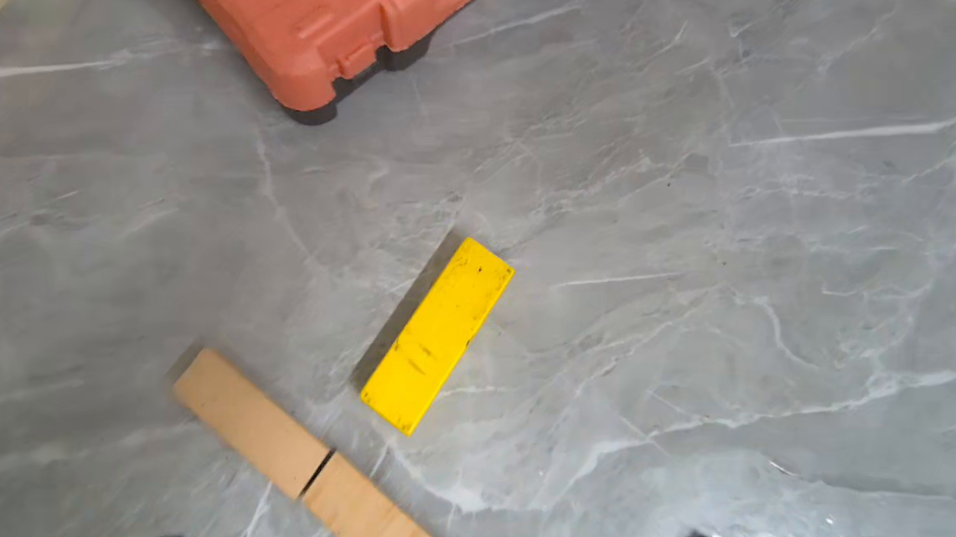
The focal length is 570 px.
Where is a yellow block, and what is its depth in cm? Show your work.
Position in the image: (412, 374)
Endpoints: (383, 417), (490, 252)
Size in the image = sqrt((490 - 383)^2 + (417 - 252)^2) = 197 px
Actual size: about 9.0 cm
Depth = focal length * actual size / size in the image = 570 * 9.0 / 197 = 26.0 cm
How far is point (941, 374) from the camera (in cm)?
28.1
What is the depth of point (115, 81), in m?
0.32
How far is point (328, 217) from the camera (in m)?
0.30
